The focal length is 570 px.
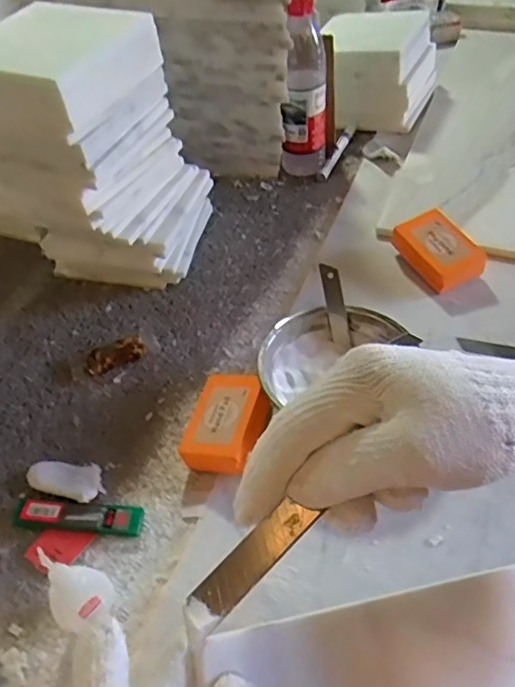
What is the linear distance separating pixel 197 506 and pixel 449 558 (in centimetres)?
21.0

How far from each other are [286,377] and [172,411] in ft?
0.405

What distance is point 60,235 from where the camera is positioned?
67.9 cm

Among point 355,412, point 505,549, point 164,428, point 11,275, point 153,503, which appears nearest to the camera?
point 355,412

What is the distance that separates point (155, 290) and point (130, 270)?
0.040 m

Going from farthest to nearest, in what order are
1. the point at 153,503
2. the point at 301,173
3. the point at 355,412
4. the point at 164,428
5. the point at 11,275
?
the point at 301,173, the point at 11,275, the point at 164,428, the point at 153,503, the point at 355,412

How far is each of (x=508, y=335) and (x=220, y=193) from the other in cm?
45.1

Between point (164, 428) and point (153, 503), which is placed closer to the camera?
point (153, 503)

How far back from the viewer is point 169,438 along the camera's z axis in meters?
0.553

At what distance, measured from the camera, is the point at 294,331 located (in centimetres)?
56.9

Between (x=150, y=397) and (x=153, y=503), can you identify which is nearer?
(x=153, y=503)

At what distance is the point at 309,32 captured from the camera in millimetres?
750

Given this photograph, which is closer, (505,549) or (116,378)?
(505,549)

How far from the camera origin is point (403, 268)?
0.686 m

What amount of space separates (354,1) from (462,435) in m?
1.083

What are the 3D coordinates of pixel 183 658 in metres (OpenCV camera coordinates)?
(-0.032, 0.136, 0.241)

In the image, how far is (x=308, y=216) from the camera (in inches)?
30.93

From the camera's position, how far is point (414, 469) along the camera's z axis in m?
0.225

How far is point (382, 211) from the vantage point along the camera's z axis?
0.756 metres

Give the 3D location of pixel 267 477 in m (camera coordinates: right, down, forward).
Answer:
(0.004, 0.060, 0.252)

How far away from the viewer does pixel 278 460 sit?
25.1cm

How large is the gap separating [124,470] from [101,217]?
267 mm

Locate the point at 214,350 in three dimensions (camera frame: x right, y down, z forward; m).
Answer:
(-0.048, 0.008, 0.629)
